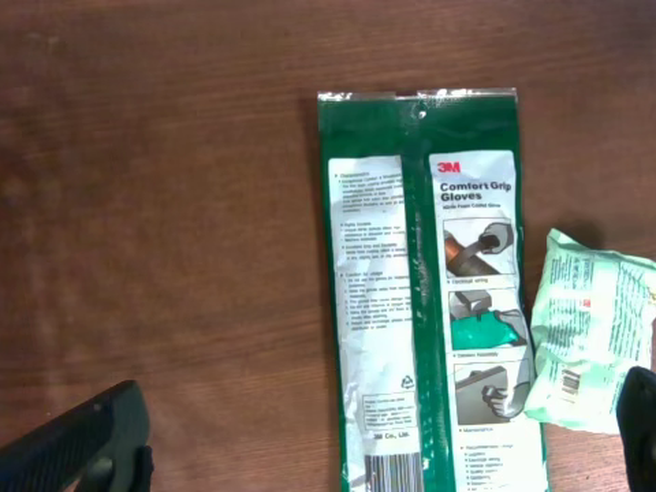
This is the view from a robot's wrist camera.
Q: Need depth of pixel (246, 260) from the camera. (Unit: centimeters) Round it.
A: 32 cm
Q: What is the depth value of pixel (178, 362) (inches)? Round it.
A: 12 in
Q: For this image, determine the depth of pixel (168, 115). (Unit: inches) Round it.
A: 13 in
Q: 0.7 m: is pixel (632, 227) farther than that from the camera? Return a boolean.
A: false
